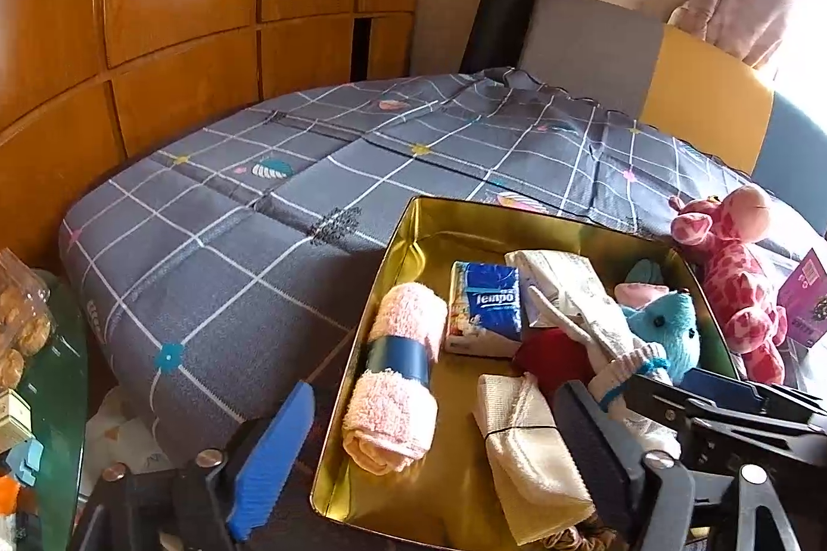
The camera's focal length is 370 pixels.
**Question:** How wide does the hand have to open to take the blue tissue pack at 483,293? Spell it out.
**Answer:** Fifty-two millimetres.

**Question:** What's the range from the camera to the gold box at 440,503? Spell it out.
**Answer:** One hundred eighty-three millimetres.

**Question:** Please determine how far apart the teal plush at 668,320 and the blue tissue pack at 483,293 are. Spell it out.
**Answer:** One hundred forty-one millimetres.

